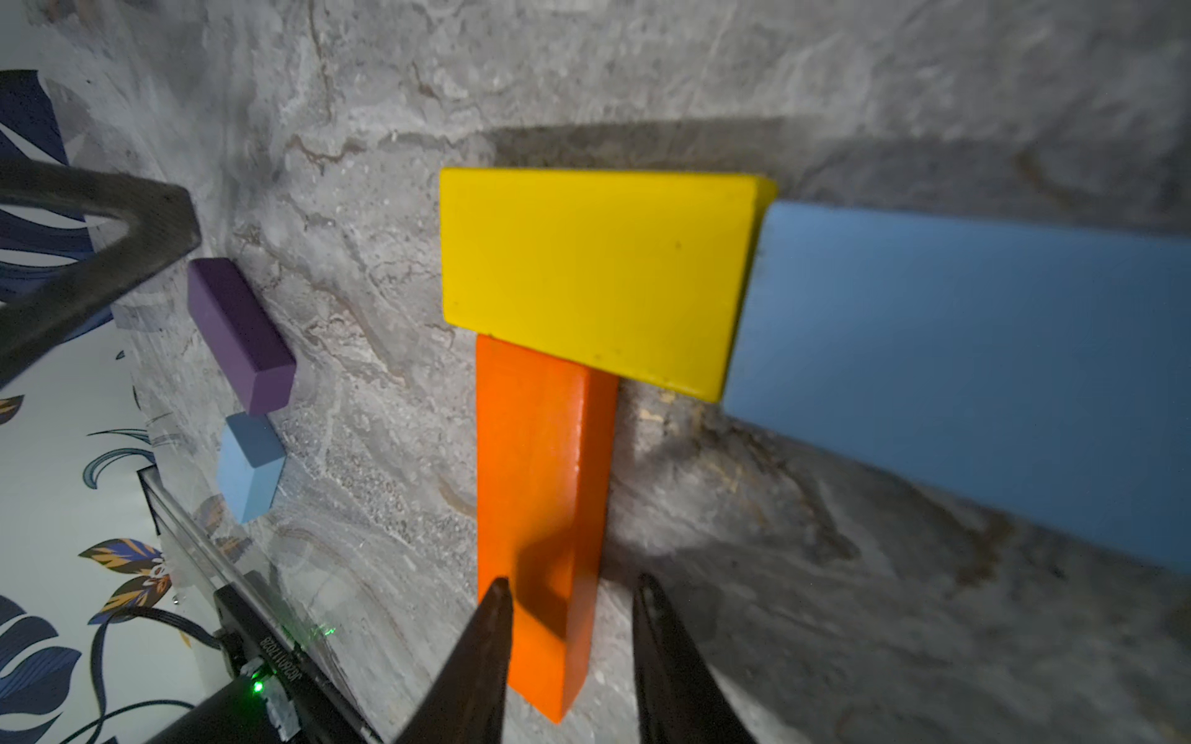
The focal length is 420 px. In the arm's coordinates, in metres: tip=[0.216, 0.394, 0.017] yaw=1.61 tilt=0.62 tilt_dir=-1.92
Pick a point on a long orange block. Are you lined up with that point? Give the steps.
Long orange block: at (542, 464)
Where the gripper would land if lowered straight down: (579, 602)
Error right in the picture ≈ -0.007 m
Error up in the picture ≈ 0.033 m
Picture right, in the arm's axes = (cos(yaw), sin(yaw)) = (cos(1.61), sin(1.61)) = (-0.039, 0.999)
Picture up, in the arm's axes = (-sin(yaw), cos(yaw)) = (-0.999, -0.039)
Move = error right × picture right + error up × picture up = -0.007 × (-0.039, 0.999) + 0.033 × (-0.999, -0.039) = (-0.033, -0.008) m
New position = tip + move = (0.216, 0.394) + (-0.033, -0.008) = (0.183, 0.386) m
Length of the move = √((-0.033)² + (-0.008)²) = 0.034 m
Lined up (within 0.02 m)? 0.034 ≥ 0.02, so no
